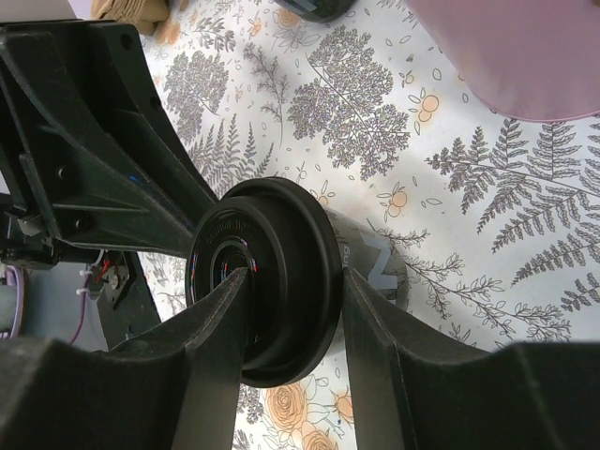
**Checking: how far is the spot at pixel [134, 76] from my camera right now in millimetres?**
185

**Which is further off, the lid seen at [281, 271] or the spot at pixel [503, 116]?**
spot at pixel [503, 116]

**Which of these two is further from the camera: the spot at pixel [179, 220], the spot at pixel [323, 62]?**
spot at pixel [323, 62]

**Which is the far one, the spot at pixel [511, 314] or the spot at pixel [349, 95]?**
spot at pixel [349, 95]

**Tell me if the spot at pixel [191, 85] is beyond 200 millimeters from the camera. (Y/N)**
Y.

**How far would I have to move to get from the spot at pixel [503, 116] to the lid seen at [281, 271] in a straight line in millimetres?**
149

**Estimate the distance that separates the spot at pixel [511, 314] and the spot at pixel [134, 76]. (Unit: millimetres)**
221

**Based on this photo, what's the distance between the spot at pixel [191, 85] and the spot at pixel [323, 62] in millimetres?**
208

